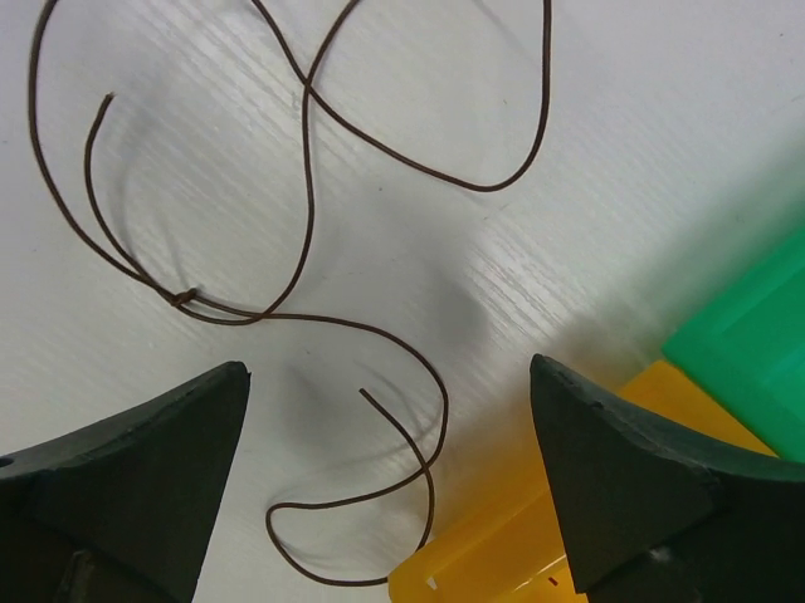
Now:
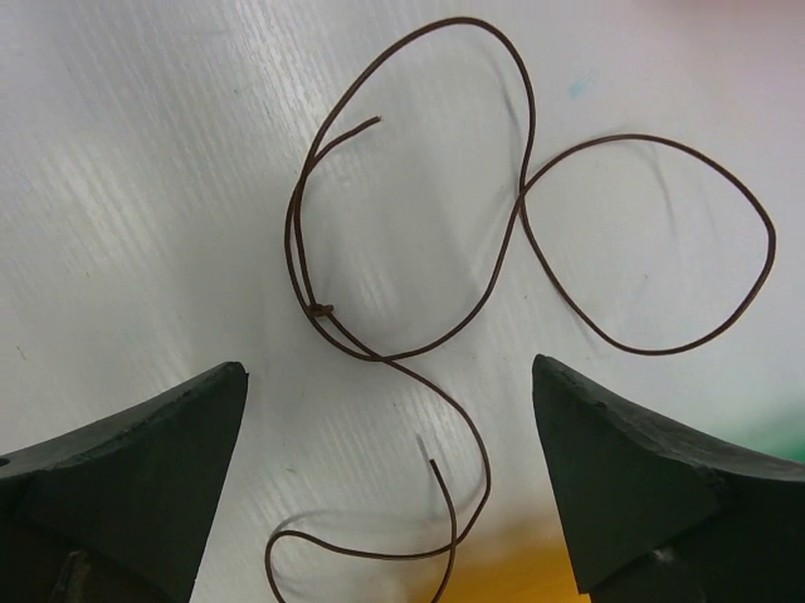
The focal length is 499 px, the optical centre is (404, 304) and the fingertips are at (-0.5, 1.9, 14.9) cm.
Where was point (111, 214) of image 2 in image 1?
out of view
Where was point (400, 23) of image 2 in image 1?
out of view
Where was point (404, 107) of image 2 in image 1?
[128, 71]
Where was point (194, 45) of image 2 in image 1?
out of view
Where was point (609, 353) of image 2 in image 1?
[505, 199]
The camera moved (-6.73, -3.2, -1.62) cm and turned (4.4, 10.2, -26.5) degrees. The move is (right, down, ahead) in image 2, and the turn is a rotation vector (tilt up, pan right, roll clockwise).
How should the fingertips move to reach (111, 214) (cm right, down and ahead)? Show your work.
In image 1: out of view, so can't triangulate
Estimated depth ≈ 15.3 cm
Right of the camera = (x - centre x) × depth / focal length = (111 - 404) × 15.3 / 499 = -9.0 cm
Down from the camera = (y - centre y) × depth / focal length = (214 - 304) × 15.3 / 499 = -2.8 cm
From the fingertips = (right, down, depth) - fingertips = (-9.0, -2.8, 15.3) - (-0.5, 1.9, 14.9) = (-8.5, -4.7, 0.4) cm
If I closed now, would that point be between the fingertips? no
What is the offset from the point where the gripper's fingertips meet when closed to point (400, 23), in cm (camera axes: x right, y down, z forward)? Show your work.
In image 1: out of view, so can't triangulate
Estimated depth ≈ 15.5 cm
Right of the camera ≈ -0.1 cm
Down from the camera ≈ -8.9 cm
From the fingertips = (right, down, depth) - fingertips = (-0.1, -8.9, 15.5) - (-0.5, 1.9, 14.9) = (0.4, -10.8, 0.6) cm
If I closed now, would that point be between the fingertips? no
